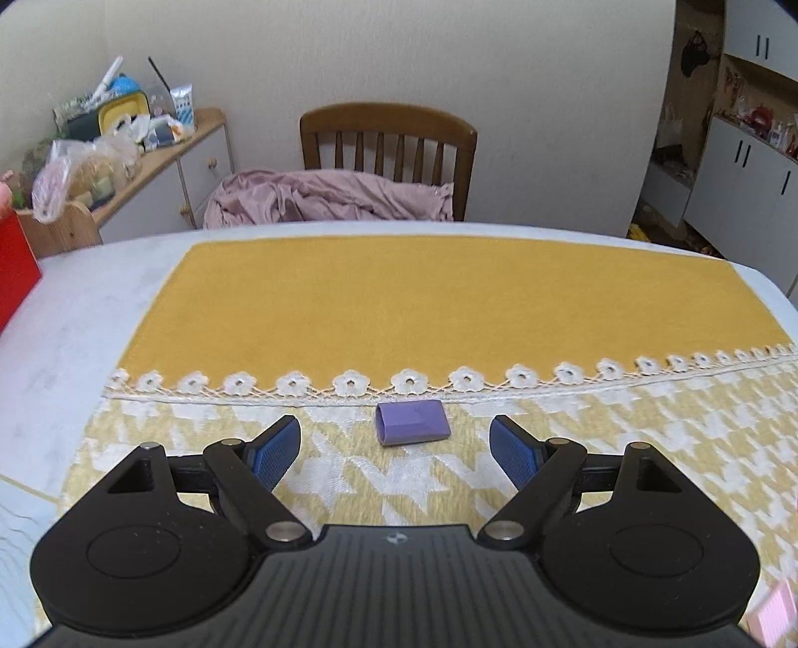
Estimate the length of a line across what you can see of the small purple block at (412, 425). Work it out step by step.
Physical size ≈ 2.2 cm
Edge pixels: (410, 401), (414, 442)
Size in pixels = √((414 − 410)² + (442 − 401)²) = 41 px
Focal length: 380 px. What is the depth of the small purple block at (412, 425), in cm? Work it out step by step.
Distance = focal length × physical size / size in pixels = 380 × 2.2 / 41 = 20.4 cm
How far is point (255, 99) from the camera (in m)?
0.777
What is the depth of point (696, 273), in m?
0.331
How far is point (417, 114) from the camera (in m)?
0.752
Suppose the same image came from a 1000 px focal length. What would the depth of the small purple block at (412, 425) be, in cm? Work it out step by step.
Distance = focal length × physical size / size in pixels = 1000 × 2.2 / 41 = 53.7 cm
